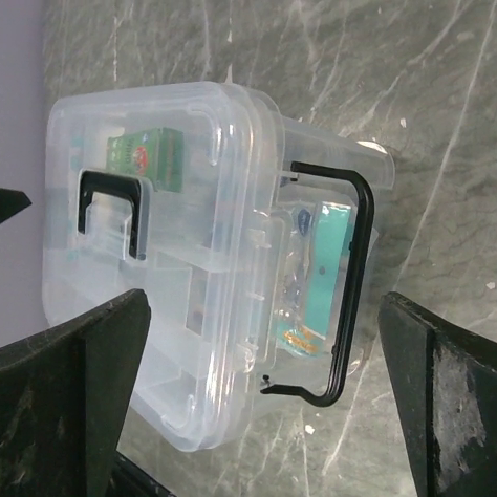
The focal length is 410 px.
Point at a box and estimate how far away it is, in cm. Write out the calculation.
Position in the image: (198, 198)
Endpoints: (212, 446), (222, 84)
Span in the image = sqrt((222 - 212)**2 + (446 - 84)**2) = 362 px
True span ~ 15.7 cm
Depth = focal length * true span / span in the image = 410 * 15.7 / 362 = 17.8 cm
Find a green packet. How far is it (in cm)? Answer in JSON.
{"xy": [151, 152], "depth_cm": 21.0}
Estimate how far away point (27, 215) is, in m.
0.71
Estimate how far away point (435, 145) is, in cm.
23.6
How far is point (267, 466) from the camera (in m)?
0.34
